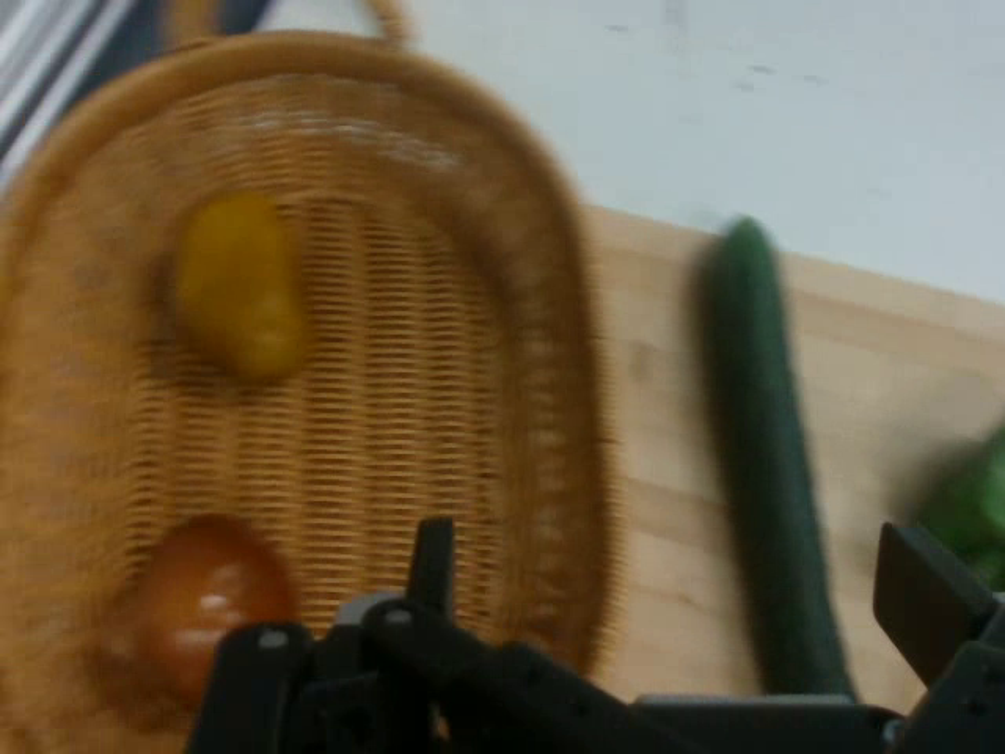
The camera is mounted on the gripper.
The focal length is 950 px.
[request] The lumpy yellow fruit, length end to end? Roughly is fine. Don't use digits.
[reply] Three inches.
[request] If I'm looking through this camera, how far away is the lumpy yellow fruit? Roughly is fine. Don't use digits.
[reply] Sixteen inches.
[request] the lumpy yellow fruit how wide
Roughly is fine. Don't use digits.
[reply] Two inches.
[request] what is distance of the basket to the camera
Roughly is fine. Don't use digits.
[reply] Eighteen inches.
